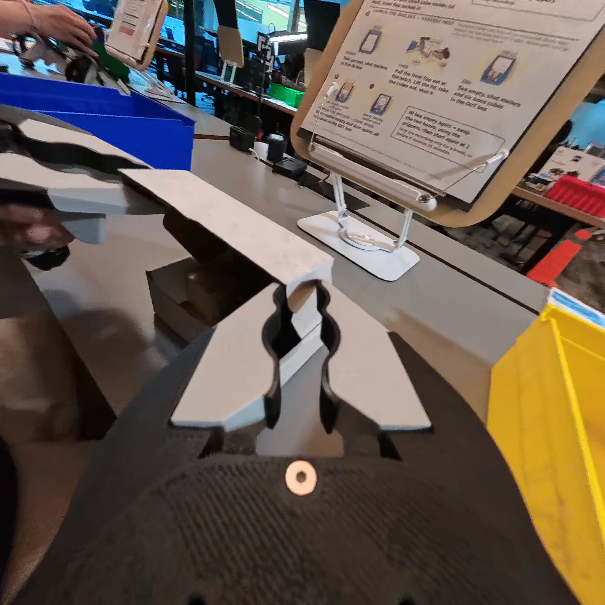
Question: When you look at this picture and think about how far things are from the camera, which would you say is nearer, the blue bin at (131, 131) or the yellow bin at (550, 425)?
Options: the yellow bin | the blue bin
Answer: the yellow bin

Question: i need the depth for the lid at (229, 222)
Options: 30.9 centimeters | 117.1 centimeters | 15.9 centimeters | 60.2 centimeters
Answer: 15.9 centimeters

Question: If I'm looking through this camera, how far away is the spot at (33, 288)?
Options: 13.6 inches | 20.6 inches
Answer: 13.6 inches

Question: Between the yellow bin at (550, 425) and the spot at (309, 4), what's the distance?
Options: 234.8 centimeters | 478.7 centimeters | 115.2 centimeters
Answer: 234.8 centimeters

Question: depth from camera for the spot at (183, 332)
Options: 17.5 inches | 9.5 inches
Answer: 9.5 inches

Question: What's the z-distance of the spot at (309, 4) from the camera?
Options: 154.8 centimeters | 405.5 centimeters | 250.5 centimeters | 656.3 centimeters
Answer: 154.8 centimeters

